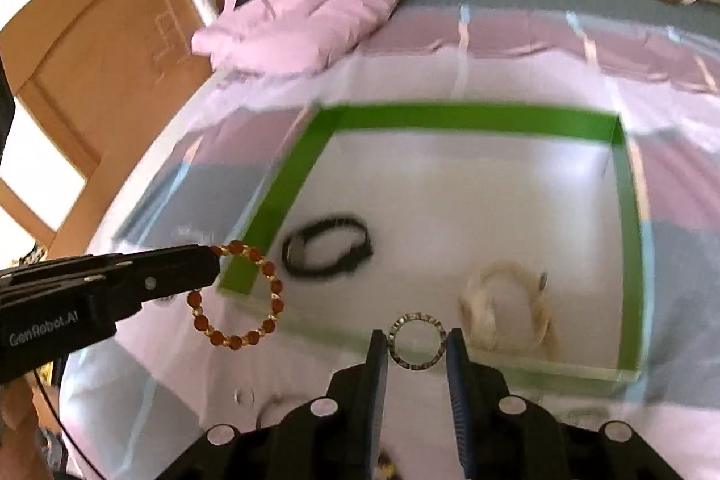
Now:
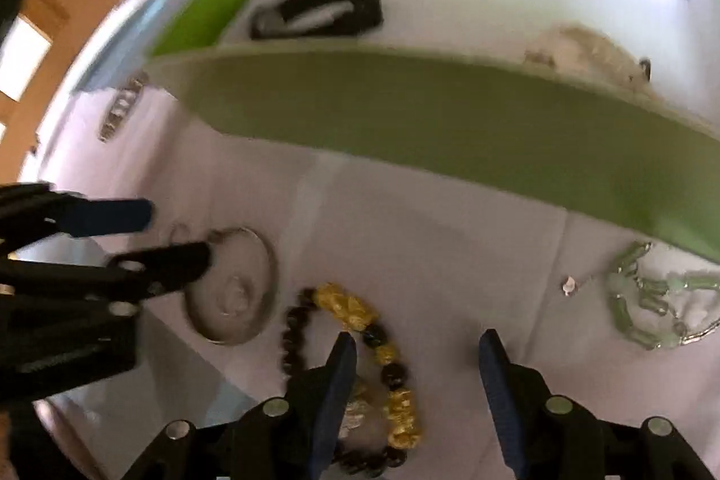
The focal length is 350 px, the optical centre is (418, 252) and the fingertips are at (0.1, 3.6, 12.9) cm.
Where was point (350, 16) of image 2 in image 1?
[349, 256]
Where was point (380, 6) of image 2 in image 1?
[369, 242]
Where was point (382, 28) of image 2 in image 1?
[372, 258]
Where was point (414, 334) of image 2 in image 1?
[405, 456]
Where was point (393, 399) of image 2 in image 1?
out of view
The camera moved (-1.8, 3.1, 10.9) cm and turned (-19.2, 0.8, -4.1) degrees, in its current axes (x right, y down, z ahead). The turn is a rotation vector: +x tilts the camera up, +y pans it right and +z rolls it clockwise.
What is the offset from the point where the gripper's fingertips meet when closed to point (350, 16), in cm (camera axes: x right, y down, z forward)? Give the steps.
Same point in image 1: (349, 256)
Lens distortion: too large to triangulate
Depth ≈ 15.4 cm
Right of the camera ≈ -3.7 cm
Down from the camera ≈ -12.7 cm
From the fingertips = (right, down, depth) - fingertips = (-3.7, -12.7, 15.4) - (0.1, 3.6, 12.9) = (-3.8, -16.3, 2.5) cm
Would closing now pinch that exact spot? no
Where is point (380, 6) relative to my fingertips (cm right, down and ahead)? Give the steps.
Same point in image 1: (369, 242)
Lens distortion: too large to triangulate
Depth ≈ 16.3 cm
Right of the camera ≈ -2.2 cm
Down from the camera ≈ -14.0 cm
From the fingertips = (right, down, depth) - fingertips = (-2.2, -14.0, 16.3) - (0.1, 3.6, 12.9) = (-2.3, -17.6, 3.4) cm
Would closing now pinch that exact spot? no
